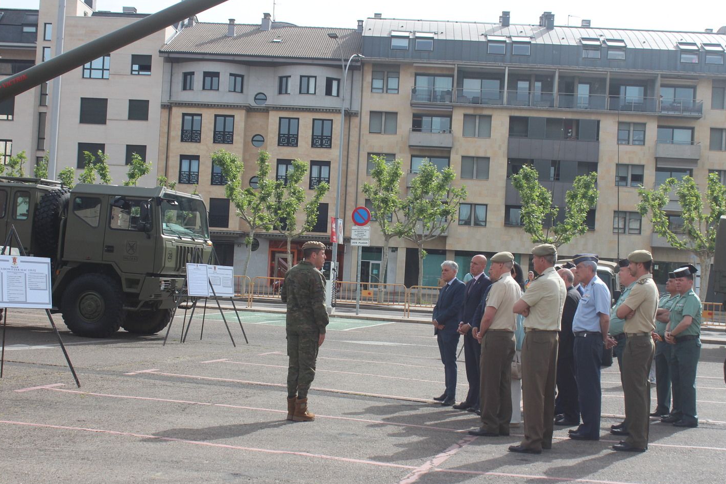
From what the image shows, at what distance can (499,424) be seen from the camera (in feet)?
26.5

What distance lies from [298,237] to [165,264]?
34825mm

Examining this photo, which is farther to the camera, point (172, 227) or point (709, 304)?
point (709, 304)

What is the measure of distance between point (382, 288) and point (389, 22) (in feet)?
89.0

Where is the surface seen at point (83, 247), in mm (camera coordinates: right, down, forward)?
(-5442, 114, 15587)

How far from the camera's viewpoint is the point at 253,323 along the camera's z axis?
70.2ft

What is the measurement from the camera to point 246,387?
10.3 metres

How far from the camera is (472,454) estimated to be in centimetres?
712

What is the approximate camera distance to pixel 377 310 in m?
32.5

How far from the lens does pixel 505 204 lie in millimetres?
50861

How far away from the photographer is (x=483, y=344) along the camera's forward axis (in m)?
8.28

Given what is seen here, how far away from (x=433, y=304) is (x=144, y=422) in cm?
2617

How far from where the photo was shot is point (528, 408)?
7.37 metres

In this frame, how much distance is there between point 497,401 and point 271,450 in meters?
2.48

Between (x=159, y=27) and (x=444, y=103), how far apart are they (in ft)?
156

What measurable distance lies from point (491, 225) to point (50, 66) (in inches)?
1867

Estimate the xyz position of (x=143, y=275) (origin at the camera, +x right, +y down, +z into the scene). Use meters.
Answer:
(-4.24, 0.65, 15.47)

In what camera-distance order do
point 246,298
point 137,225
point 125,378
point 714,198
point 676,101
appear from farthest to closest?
point 676,101
point 714,198
point 246,298
point 137,225
point 125,378

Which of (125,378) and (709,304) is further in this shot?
(709,304)

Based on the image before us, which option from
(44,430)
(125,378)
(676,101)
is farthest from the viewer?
(676,101)

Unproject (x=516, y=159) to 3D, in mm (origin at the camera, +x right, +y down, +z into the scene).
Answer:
(9842, -5273, 51155)

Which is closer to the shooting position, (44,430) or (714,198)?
(44,430)

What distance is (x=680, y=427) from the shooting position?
30.6 ft
